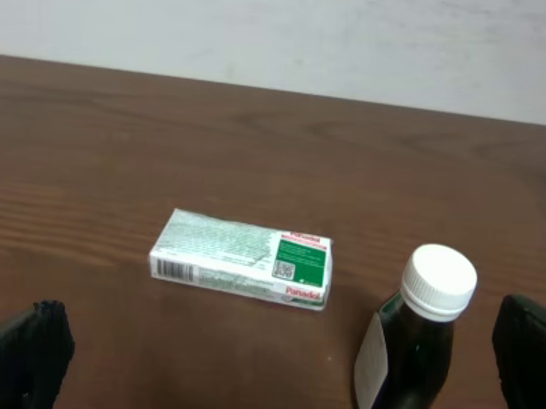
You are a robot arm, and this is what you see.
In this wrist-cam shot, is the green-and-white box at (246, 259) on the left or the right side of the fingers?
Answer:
left
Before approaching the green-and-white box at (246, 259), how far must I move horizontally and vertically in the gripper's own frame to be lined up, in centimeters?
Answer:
1.8 to the left; 12.1 down
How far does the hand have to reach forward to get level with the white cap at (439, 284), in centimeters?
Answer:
7.9
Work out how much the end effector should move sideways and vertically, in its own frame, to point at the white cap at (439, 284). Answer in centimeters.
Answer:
7.2 to the right; 6.0 down
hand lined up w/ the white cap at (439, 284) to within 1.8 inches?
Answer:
No
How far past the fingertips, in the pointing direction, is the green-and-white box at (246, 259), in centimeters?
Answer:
17.3
